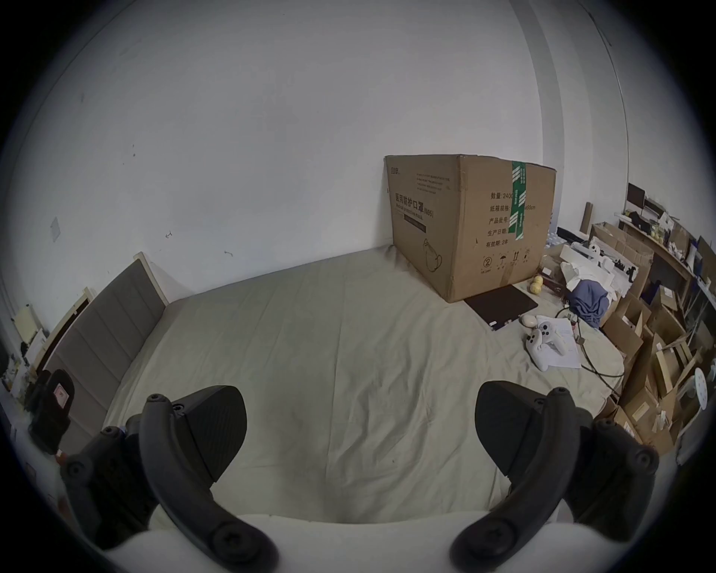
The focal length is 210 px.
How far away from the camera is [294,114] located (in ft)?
2.464

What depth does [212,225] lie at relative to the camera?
922 mm

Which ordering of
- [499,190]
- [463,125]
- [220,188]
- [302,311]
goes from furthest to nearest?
1. [463,125]
2. [220,188]
3. [302,311]
4. [499,190]

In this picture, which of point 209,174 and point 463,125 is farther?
point 463,125

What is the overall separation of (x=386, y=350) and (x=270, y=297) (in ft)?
1.902

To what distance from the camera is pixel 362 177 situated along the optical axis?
0.992 metres

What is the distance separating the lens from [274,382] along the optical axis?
20.67 inches

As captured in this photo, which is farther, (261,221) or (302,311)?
(261,221)

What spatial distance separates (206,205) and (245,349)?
0.779m

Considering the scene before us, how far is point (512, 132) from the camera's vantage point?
0.941 meters

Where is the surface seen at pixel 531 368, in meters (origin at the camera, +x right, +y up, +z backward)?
(0.482, -0.225, -0.428)

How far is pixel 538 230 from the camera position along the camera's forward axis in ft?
2.067

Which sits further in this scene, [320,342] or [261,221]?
[261,221]

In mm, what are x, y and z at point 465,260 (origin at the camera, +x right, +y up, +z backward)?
(350, 87, -630)

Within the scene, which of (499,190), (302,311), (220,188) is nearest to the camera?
(499,190)

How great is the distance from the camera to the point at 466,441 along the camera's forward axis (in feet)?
1.089

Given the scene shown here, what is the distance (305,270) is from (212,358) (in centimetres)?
62.0

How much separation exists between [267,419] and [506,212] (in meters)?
0.928

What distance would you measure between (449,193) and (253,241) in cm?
95.1

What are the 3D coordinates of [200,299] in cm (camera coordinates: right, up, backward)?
(-87.9, -7.1, -98.2)

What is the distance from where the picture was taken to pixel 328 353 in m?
0.598

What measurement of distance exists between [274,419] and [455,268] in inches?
26.92

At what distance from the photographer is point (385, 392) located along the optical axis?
1.546 ft
